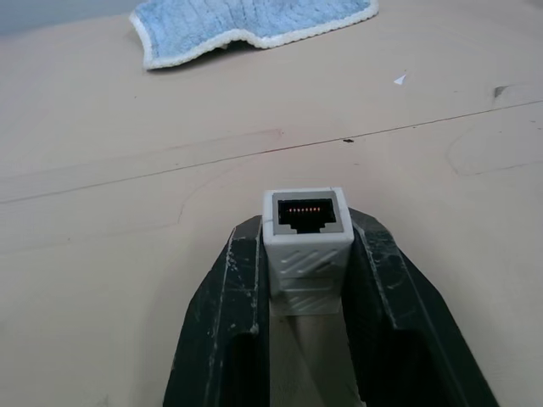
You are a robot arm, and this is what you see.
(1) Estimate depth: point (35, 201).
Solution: 5.9 in
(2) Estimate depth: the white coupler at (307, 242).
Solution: 2.9 in
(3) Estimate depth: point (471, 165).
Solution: 5.3 in
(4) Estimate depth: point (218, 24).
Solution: 10.1 in
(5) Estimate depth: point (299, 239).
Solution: 2.9 in
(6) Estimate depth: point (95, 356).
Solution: 3.6 in
